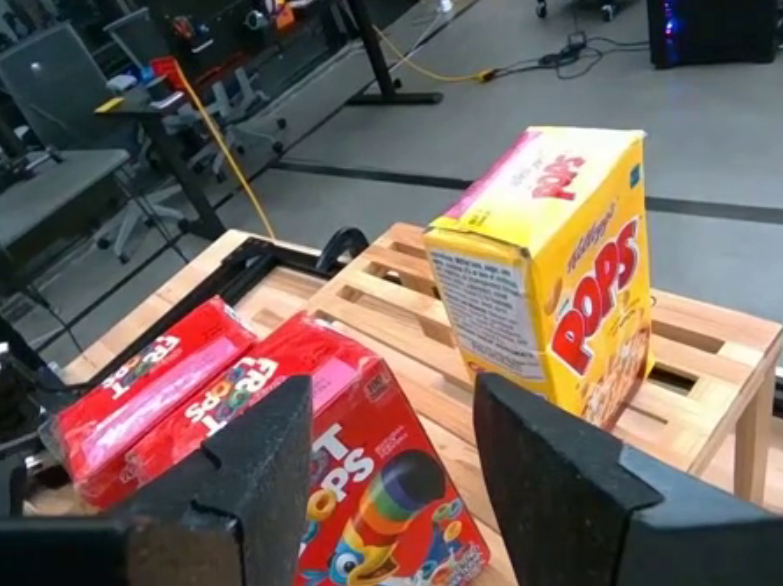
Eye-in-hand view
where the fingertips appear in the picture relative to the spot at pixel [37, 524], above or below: above
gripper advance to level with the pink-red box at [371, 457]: 0.043 m
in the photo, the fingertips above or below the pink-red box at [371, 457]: above
